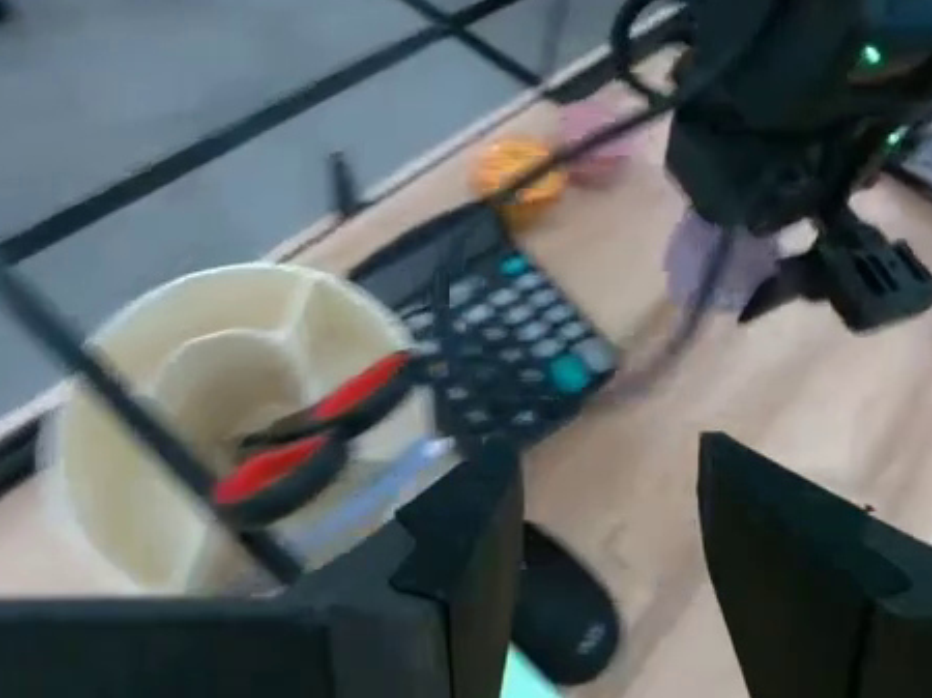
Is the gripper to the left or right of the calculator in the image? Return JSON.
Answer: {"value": "right"}
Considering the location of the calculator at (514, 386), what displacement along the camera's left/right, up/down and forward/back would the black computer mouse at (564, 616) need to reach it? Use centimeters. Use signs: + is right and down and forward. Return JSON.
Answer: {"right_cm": -3.0, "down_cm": -12.9, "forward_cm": 2.8}
